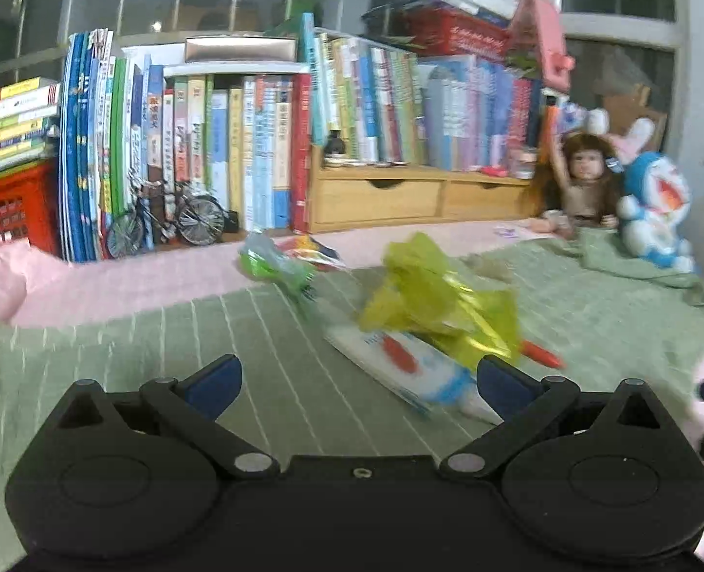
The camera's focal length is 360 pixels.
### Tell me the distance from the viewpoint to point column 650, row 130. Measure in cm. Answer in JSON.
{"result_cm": 55.3}

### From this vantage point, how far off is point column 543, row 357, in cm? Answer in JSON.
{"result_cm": 29.0}

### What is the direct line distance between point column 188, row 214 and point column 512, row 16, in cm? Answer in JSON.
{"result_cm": 90.4}

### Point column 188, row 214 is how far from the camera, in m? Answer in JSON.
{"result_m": 0.454}

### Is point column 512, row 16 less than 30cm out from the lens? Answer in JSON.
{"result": false}

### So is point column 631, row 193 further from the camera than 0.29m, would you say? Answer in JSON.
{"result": true}

